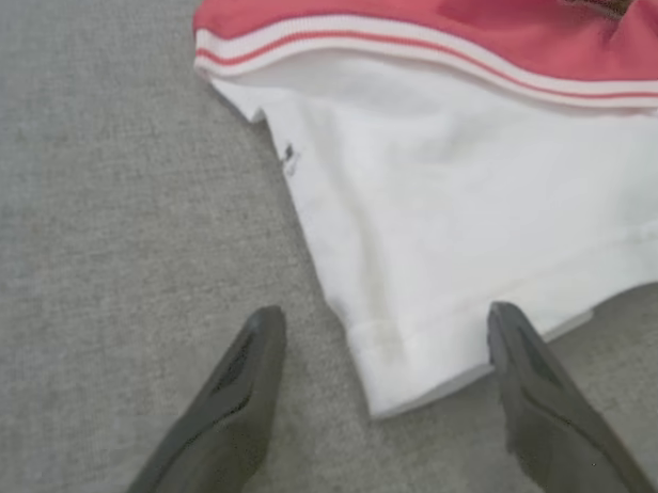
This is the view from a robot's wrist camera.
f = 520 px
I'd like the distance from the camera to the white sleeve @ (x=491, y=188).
About 5.3 in.
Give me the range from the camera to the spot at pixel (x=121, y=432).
It's roughly 3.7 in from the lens.
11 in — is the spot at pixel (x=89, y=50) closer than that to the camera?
yes
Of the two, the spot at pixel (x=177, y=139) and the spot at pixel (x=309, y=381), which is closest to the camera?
The spot at pixel (x=309, y=381) sits closer.
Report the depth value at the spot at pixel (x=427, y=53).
Its depth is about 6.2 in.
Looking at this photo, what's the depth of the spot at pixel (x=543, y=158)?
I'd say 5.6 in.
